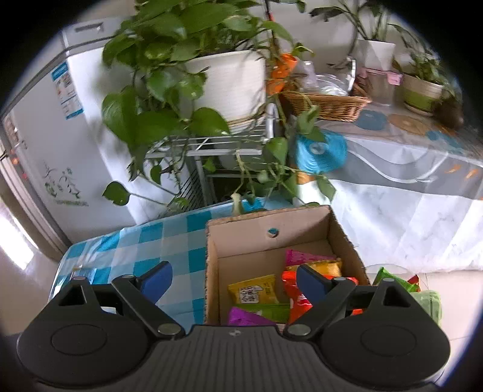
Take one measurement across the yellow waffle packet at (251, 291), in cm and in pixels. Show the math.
Actual span ≈ 6.0 cm
Opposite edges: (230, 294), (274, 289)
Apparent span = √((274 − 230)² + (294 − 289)²) = 44 px
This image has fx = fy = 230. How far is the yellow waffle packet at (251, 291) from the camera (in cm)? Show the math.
Depth = focal length × actual span ÷ apparent span = 230 × 6.0 ÷ 44 = 31.4 cm
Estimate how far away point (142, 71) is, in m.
0.26
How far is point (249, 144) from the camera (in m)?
0.35
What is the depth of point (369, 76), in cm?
45.5
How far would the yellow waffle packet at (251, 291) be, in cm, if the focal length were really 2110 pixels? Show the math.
Depth = focal length × actual span ÷ apparent span = 2110 × 6.0 ÷ 44 = 287.7 cm
